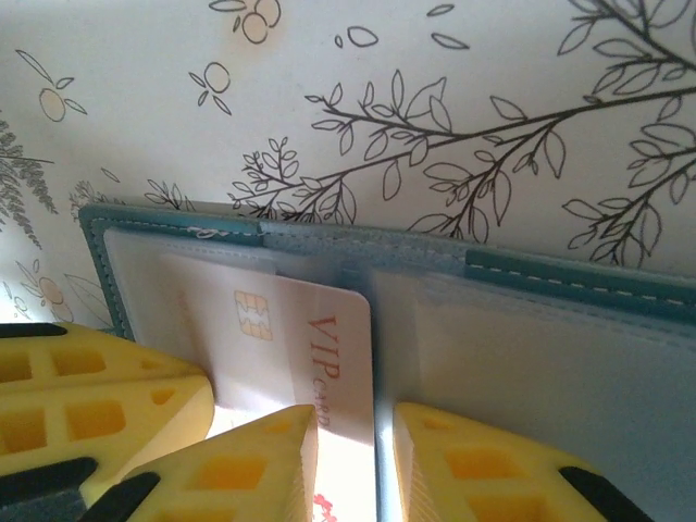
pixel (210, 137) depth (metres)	0.088
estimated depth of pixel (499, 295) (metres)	0.069
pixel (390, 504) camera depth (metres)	0.103
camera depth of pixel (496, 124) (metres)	0.065
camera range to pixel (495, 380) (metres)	0.075
